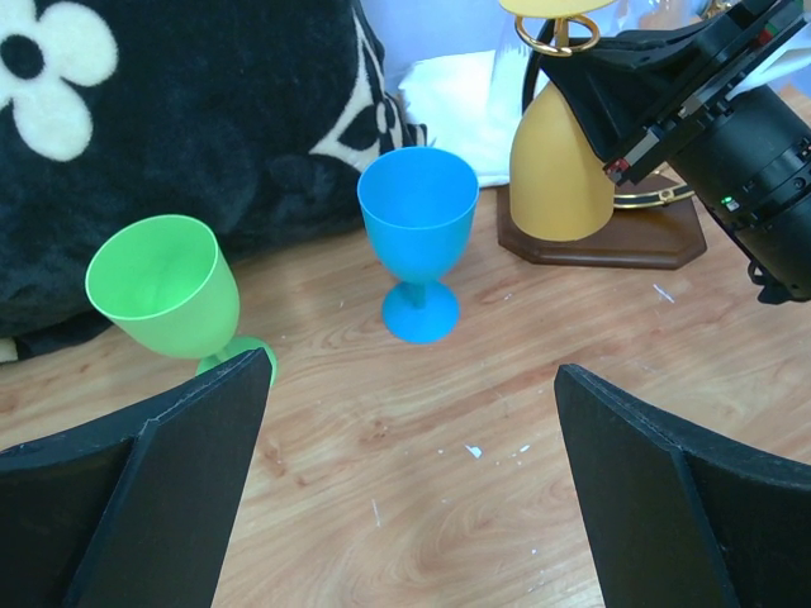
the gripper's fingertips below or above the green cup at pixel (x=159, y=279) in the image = below
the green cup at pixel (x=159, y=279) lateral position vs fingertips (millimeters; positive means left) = 193
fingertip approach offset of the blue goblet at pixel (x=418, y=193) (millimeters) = 240
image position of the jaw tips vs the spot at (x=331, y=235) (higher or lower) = lower
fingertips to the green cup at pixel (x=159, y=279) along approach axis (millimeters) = 167
